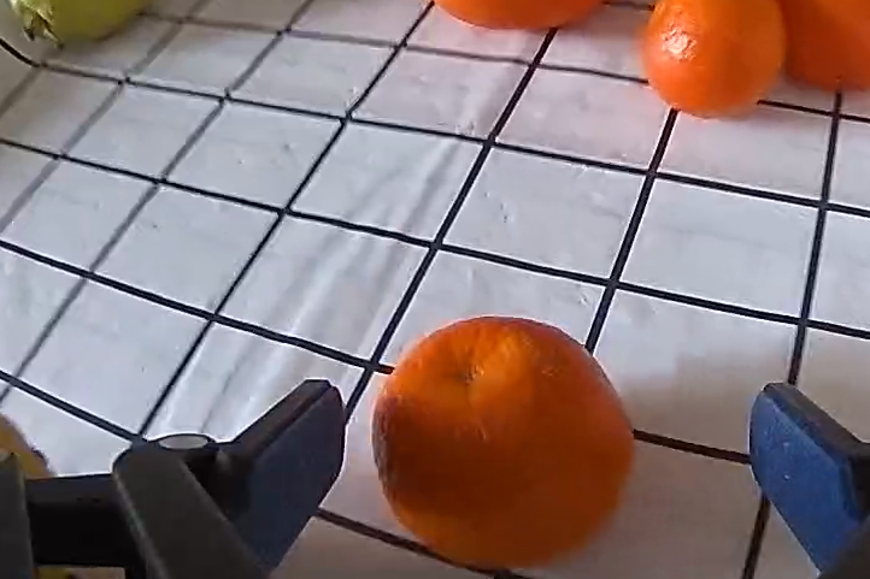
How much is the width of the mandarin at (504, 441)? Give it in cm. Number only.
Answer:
4.8
